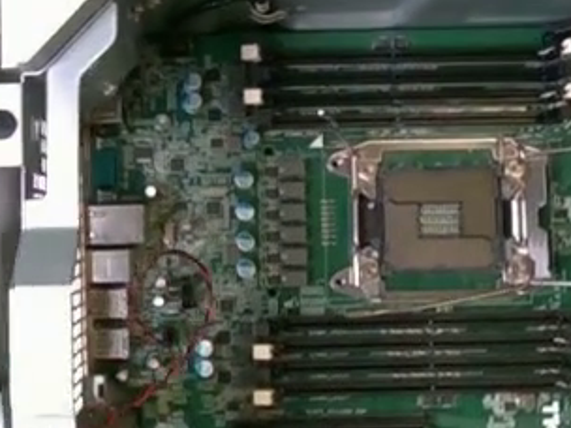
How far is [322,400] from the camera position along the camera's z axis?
357 millimetres

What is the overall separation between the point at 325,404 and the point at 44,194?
19.6cm

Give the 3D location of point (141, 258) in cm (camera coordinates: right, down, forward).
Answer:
(-6.9, 2.1, 34.9)

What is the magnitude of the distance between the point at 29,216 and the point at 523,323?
249mm

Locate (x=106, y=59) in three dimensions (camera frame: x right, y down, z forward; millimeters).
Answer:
(-55, -48, 223)

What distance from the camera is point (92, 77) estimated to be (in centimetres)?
22.8

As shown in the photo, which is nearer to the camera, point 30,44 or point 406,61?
point 30,44

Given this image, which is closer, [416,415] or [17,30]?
[17,30]

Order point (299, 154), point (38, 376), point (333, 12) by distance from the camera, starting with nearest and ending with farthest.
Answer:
point (38, 376), point (333, 12), point (299, 154)

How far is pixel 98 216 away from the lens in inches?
12.47

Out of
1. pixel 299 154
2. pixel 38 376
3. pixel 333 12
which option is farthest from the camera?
pixel 299 154

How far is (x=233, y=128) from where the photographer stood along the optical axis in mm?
356

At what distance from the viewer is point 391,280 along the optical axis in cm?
36.2

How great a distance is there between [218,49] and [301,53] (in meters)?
0.04

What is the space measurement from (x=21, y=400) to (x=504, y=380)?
0.24m

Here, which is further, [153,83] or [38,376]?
[153,83]

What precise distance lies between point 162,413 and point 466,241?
6.54 inches

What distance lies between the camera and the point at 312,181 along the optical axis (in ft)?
1.18

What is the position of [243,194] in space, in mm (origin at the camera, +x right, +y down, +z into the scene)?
(-21, -9, 355)

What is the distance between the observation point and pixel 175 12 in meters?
0.31

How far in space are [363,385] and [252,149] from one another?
0.12 meters

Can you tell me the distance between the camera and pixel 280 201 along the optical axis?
35.7cm

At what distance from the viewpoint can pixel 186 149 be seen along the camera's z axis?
353 mm
